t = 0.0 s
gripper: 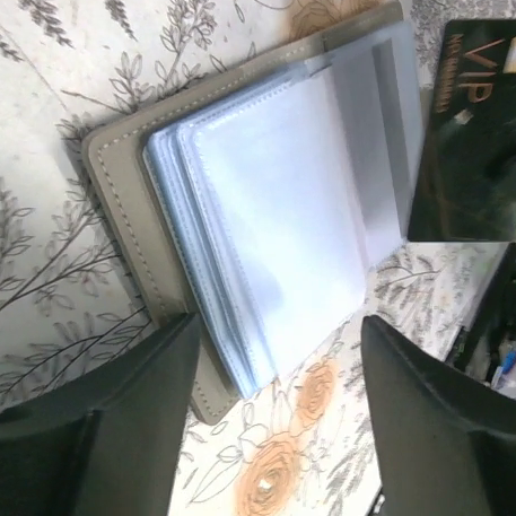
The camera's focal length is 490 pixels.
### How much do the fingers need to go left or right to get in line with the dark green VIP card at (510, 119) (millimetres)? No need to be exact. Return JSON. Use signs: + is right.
{"right_mm": 78}

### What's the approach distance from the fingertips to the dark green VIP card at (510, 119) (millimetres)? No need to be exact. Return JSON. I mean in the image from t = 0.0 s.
{"result_mm": 61}

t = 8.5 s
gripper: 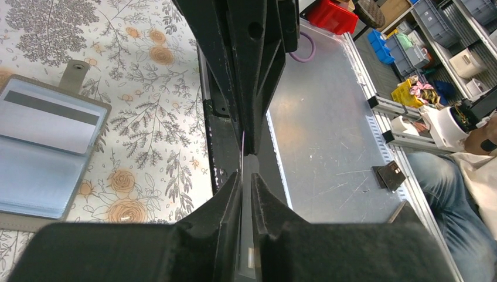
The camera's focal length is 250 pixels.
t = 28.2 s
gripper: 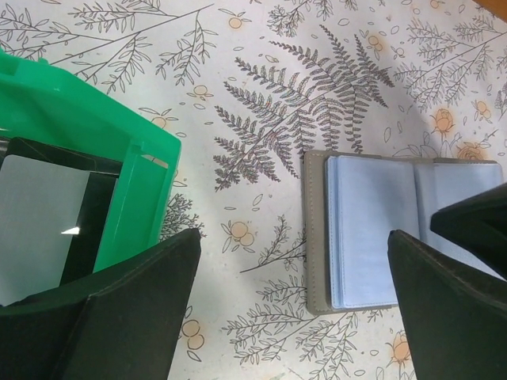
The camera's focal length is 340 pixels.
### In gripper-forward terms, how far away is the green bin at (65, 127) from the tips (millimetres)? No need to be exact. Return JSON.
{"result_mm": 35}

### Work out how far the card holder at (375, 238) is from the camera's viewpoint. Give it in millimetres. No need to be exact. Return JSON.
{"result_mm": 220}

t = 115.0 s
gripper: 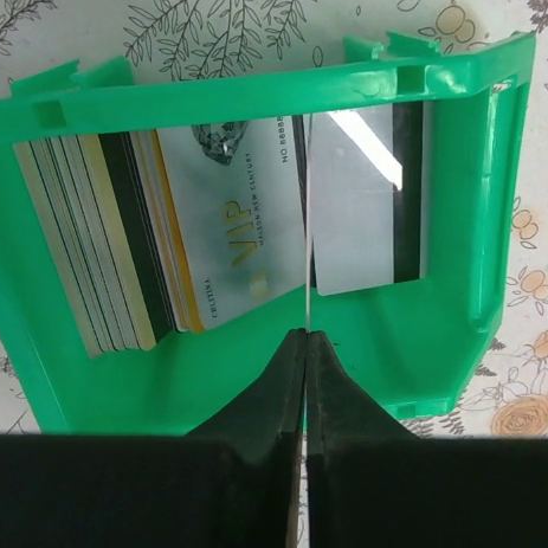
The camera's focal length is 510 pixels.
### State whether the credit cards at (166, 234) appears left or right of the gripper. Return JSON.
{"result": "left"}

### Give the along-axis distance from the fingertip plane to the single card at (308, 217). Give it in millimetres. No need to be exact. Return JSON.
{"result_mm": 70}

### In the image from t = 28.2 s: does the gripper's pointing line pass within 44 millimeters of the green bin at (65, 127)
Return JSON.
{"result": false}

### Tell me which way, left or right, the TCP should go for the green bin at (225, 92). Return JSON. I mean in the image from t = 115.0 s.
{"result": "left"}

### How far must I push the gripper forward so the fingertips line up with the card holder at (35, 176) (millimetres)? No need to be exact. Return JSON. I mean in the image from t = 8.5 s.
{"result_mm": 51}

